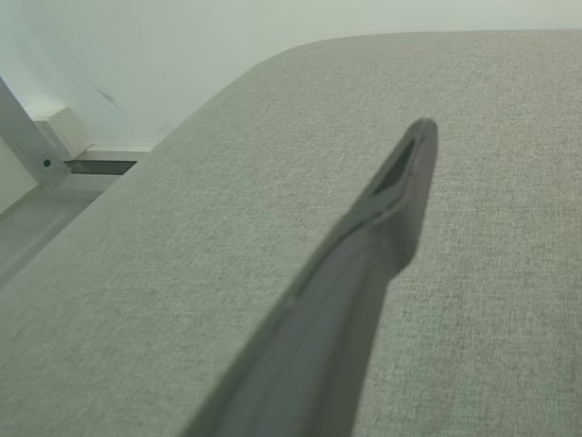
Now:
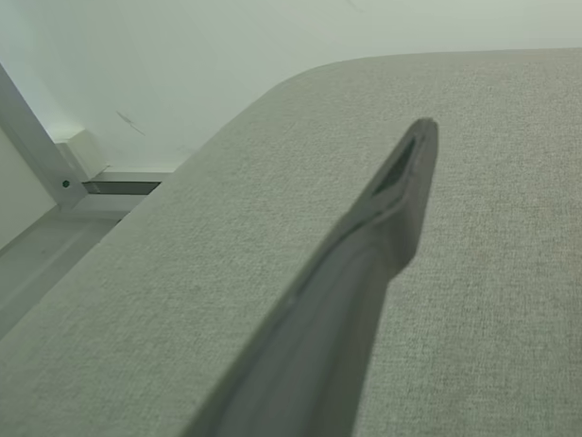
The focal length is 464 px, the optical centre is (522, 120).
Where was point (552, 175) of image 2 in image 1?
[544, 171]
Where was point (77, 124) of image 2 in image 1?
[58, 101]
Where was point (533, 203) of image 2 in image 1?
[523, 203]
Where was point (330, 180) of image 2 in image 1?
[303, 172]
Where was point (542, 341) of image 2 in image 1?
[528, 364]
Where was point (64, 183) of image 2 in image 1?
[45, 162]
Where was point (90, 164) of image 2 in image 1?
[72, 142]
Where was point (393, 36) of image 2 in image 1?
[383, 13]
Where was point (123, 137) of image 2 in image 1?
[105, 115]
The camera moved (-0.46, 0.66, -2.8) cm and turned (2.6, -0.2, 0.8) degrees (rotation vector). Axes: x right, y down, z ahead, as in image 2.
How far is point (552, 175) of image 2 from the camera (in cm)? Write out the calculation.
Same point in image 1: (544, 171)
Lens distortion: small
With the camera's turn undone = (544, 171) rotated by (-2.6, 0.2, -0.8) degrees = (547, 192)
Shift in y = 192 − 175 = 17 px
Pixels from centre = 192 − 120 = 72 px
Depth = (focal length × move down − pixels from centre × move ahead) / shift = (464 × 0.66 − 72 × (-2.8)) / 17 = (306.24 − (-201.6)) / 17 = 507.84 / 17 = 29.9 cm
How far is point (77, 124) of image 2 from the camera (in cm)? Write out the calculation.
Same point in image 1: (58, 101)
Lens distortion: too large to triangulate
Depth ≈ 81.9 cm
